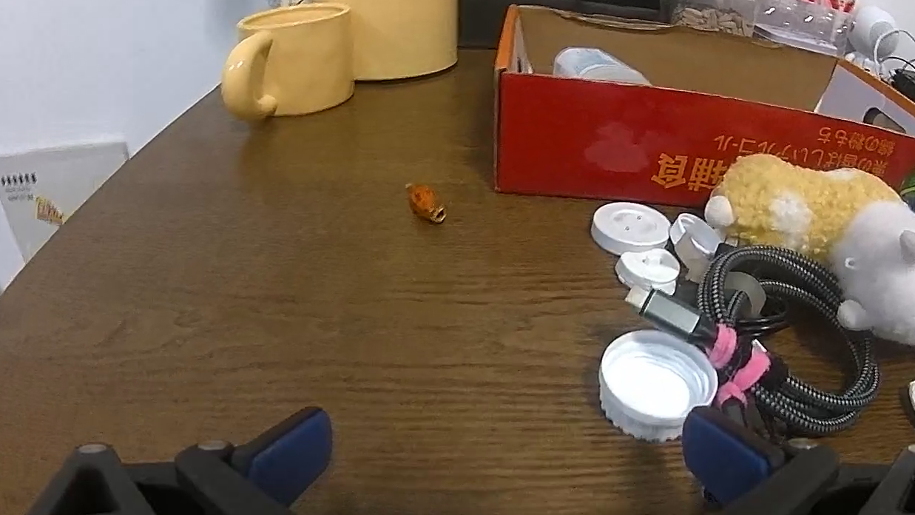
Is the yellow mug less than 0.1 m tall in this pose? yes
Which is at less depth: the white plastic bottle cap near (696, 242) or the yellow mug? The white plastic bottle cap is closer.
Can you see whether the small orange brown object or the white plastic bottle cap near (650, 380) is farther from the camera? The farther one is the small orange brown object.
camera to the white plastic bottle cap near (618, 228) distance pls Roughly 0.267 m from the viewpoint.
